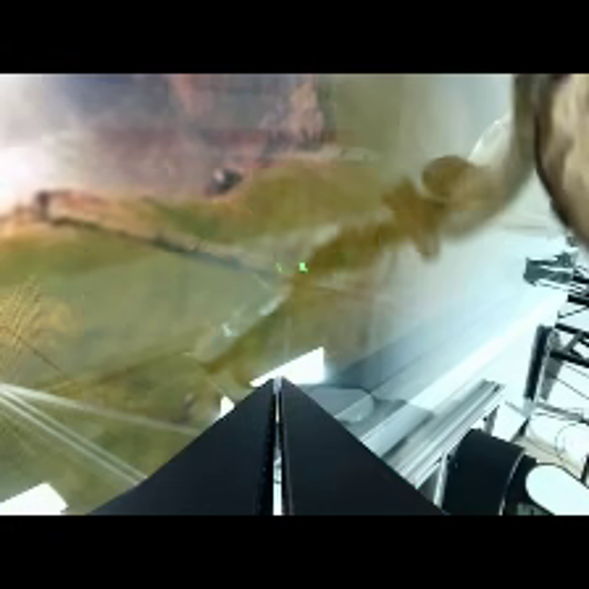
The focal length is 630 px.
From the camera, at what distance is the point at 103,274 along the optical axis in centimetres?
28.7

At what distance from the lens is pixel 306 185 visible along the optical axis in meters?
0.397

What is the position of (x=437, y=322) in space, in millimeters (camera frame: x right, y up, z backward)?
(174, -18, -673)

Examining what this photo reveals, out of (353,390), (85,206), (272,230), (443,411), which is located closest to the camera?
(85,206)

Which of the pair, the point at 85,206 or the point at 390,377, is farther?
the point at 390,377

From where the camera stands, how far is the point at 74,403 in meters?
0.296

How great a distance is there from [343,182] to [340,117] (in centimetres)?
4.6

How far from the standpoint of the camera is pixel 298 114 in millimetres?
369

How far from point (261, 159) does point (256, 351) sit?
0.123 metres

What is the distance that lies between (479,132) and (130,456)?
0.456 meters

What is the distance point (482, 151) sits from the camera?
0.626m

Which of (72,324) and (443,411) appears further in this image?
(443,411)

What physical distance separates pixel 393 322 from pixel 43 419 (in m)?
0.363

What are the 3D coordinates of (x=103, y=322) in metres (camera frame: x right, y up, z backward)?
(-0.080, -0.008, -0.295)

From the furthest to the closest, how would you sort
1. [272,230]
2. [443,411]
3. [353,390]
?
1. [443,411]
2. [353,390]
3. [272,230]

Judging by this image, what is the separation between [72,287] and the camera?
276mm

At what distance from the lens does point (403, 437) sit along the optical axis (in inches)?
26.91

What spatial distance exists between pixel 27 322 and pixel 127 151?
86 millimetres

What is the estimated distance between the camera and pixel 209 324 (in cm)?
35.9

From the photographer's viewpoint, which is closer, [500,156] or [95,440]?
[95,440]

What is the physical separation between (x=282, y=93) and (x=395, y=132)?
0.147 m

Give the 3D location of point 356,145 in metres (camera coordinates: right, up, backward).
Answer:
(0.056, 0.109, -0.431)

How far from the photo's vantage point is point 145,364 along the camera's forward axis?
1.073 ft
